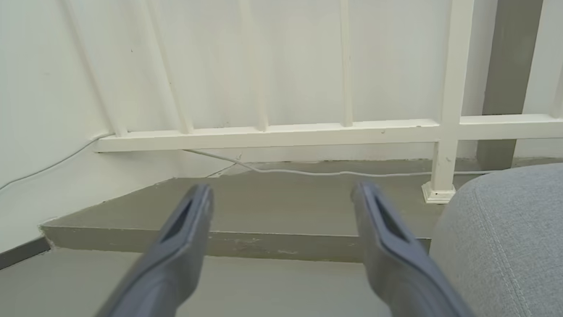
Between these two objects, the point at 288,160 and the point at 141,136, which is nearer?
the point at 141,136

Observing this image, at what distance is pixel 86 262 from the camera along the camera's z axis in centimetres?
87.7

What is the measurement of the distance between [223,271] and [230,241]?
0.07m

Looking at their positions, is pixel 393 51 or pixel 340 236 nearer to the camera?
pixel 340 236

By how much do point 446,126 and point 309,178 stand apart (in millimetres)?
374

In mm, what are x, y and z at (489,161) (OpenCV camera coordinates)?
(531, 8, 915)

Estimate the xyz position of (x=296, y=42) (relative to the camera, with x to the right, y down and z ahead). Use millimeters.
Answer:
(40, -310, 955)

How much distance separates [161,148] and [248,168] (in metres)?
0.28

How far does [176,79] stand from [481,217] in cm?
67.8

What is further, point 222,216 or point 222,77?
point 222,77

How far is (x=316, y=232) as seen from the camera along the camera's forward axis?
2.507 ft

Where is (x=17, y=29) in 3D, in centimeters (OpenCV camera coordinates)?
(-58.9, -28.8, 75.3)

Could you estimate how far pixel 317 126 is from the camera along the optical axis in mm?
802

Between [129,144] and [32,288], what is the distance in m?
0.41

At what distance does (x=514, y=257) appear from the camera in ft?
1.05

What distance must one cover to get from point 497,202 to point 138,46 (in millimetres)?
869

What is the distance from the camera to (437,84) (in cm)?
93.7

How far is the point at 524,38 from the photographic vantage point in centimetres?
81.1

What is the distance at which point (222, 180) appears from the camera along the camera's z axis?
1.03m

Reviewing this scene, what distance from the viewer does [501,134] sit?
72.5 cm

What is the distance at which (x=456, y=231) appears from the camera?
41.7 cm
